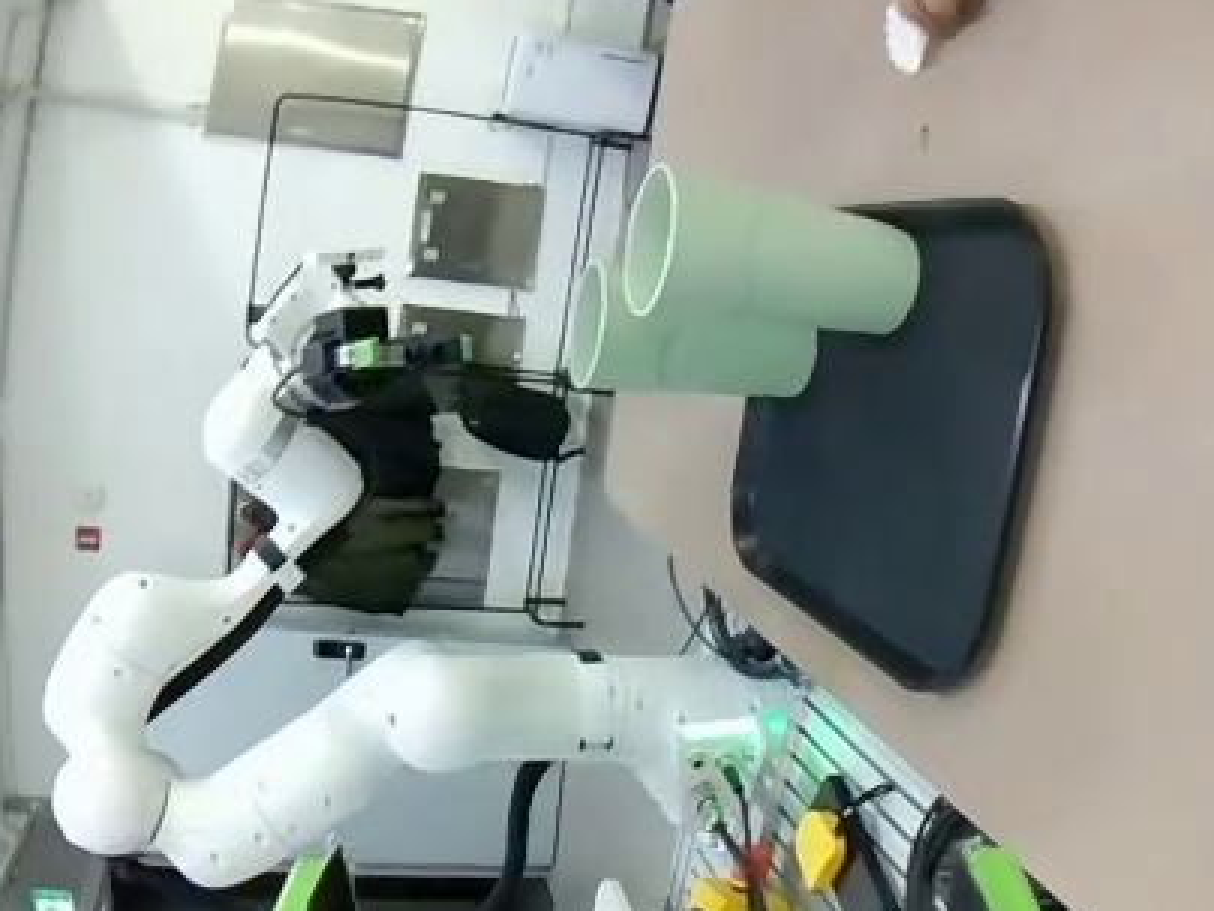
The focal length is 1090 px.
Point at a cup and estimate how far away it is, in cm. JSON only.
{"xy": [716, 248], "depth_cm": 56.2}
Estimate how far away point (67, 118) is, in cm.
376.6
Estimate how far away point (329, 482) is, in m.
1.104
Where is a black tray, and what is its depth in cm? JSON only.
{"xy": [881, 479], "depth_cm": 64.8}
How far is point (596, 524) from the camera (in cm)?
440.0
